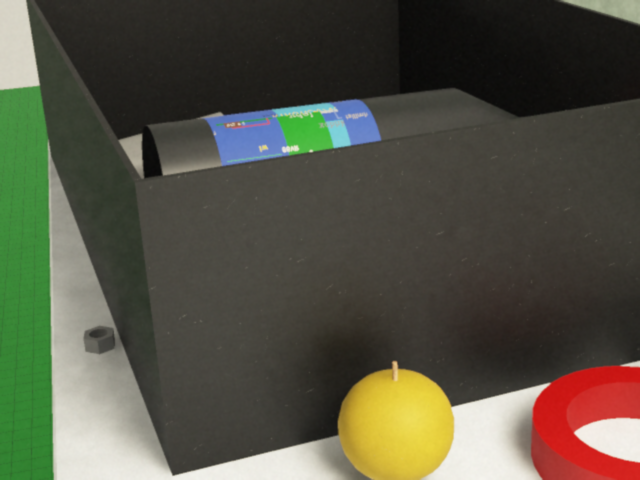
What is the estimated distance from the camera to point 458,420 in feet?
1.966

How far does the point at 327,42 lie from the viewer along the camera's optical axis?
1.139 m

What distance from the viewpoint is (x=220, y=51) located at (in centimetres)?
110.2

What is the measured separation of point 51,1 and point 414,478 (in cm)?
68.7

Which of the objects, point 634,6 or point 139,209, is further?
point 634,6

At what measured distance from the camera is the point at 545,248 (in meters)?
0.593

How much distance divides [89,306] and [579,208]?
363 millimetres

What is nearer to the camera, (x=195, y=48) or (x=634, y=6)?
(x=195, y=48)

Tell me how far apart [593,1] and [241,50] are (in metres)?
3.849

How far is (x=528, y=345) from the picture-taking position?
0.615 metres

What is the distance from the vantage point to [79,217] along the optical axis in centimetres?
86.3

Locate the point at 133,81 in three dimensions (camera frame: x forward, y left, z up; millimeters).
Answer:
(1082, 195, 165)

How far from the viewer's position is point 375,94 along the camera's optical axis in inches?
46.53

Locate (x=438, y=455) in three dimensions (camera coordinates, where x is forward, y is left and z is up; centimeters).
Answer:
(52.7, -6.0, -10.9)

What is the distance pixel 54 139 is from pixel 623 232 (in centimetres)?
58.0

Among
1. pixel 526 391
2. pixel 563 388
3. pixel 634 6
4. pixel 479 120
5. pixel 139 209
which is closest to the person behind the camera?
pixel 139 209

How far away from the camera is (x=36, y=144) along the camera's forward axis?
419.5 centimetres

